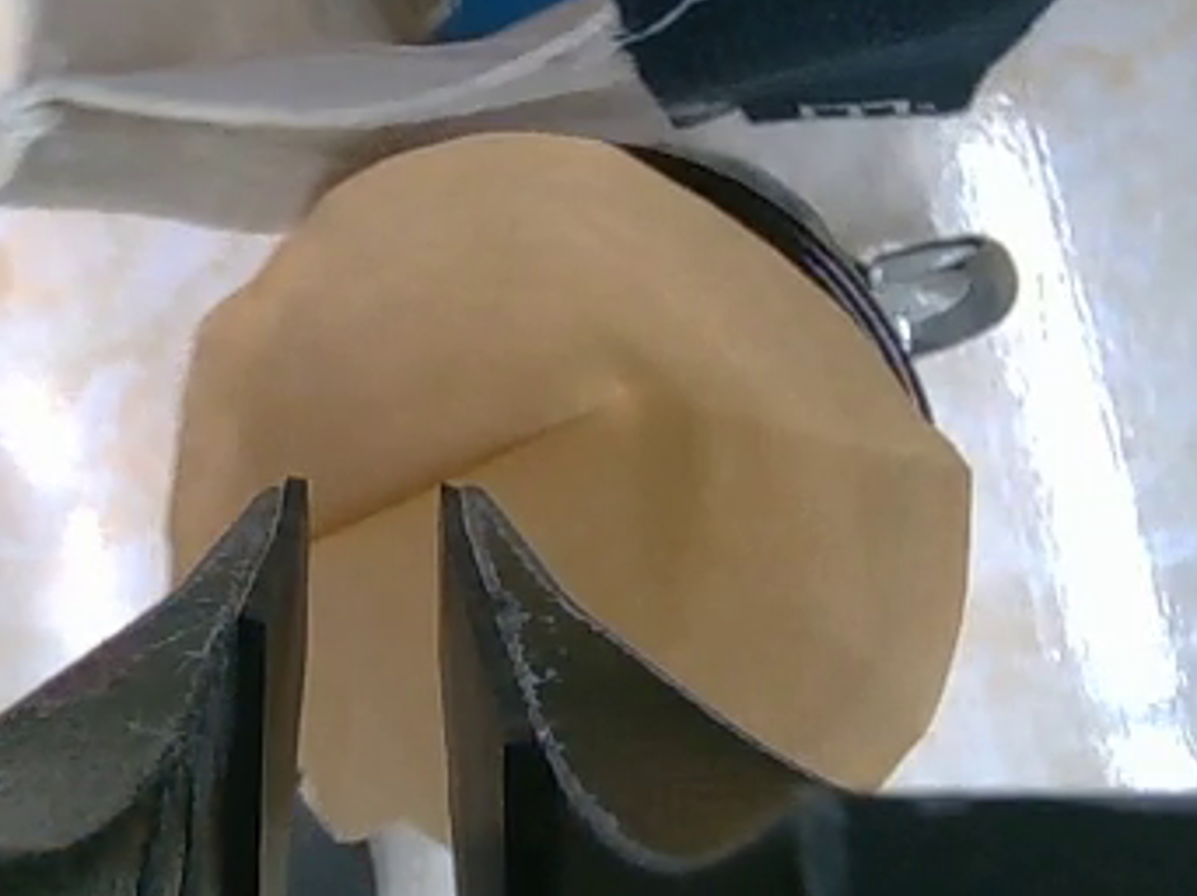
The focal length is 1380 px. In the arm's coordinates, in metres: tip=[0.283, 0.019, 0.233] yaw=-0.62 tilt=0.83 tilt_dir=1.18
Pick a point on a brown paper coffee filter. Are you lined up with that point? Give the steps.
Brown paper coffee filter: pixel (519, 320)
Where the gripper would land if lowered vertically: (462, 441)
Offset right in the image ≈ 0.009 m
Offset up in the image ≈ 0.019 m
Image right, in the arm's axes = (cos(yaw), sin(yaw)) = (cos(-0.62), sin(-0.62)) = (0.814, -0.581)
Image up, in the arm's axes = (-sin(yaw), cos(yaw)) = (0.581, 0.814)
Move = offset right × image right + offset up × image up = 0.009 × (0.814, -0.581) + 0.019 × (0.581, 0.814) = (0.018, 0.010) m
New position = tip + move = (0.283, 0.019) + (0.018, 0.010) = (0.301, 0.029) m
Length of the move = √(0.018² + 0.010²) = 0.021 m
Lined up (within 0.02 m)? 0.021 ≥ 0.02, so no
